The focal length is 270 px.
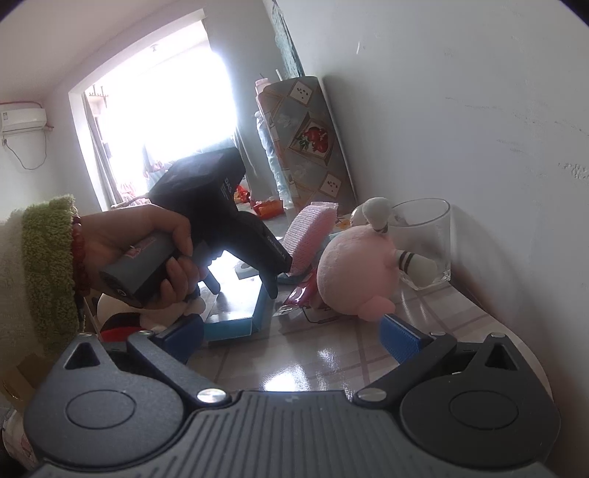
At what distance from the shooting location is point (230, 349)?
0.266 meters

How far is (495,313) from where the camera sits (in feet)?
0.626

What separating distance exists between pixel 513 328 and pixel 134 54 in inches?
143.57

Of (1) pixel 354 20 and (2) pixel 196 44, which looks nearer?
(1) pixel 354 20

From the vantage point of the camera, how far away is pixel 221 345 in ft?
0.912

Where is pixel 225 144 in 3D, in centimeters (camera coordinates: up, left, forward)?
(146.0, 94.5, 349.8)

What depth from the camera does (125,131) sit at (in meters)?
3.102

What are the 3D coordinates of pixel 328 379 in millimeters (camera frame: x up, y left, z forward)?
(-94, -25, 184)

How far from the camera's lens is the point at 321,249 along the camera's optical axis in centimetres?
32.4

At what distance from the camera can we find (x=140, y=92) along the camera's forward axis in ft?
9.650

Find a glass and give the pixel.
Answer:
(423,239)

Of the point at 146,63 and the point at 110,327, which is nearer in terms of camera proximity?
the point at 110,327

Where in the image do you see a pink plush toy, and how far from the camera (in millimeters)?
(355, 272), 222 millimeters

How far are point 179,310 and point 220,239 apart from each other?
97 millimetres

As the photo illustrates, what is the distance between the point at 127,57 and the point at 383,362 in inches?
142.15

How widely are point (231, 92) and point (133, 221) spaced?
2.532 meters

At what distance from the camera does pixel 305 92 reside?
25.66 inches

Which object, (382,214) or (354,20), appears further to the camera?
(354,20)

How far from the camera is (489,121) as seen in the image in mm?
137
